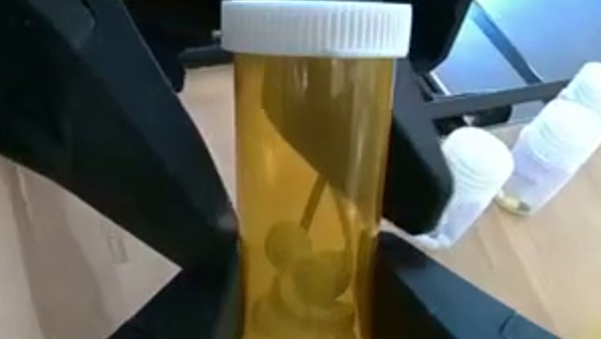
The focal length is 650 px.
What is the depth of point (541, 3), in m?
2.465
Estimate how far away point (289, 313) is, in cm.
9.5
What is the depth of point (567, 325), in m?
0.317
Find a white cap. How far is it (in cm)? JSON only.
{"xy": [345, 29], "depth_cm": 8.6}
